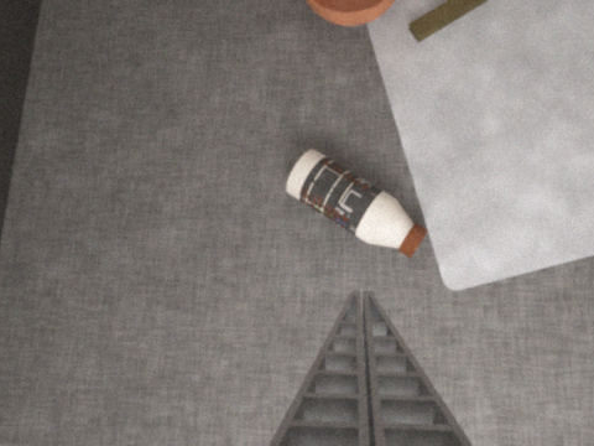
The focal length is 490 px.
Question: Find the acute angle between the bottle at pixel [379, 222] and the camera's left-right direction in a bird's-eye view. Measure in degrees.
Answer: Approx. 35°

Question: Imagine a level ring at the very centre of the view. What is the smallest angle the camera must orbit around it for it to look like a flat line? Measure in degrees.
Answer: Approx. 74°

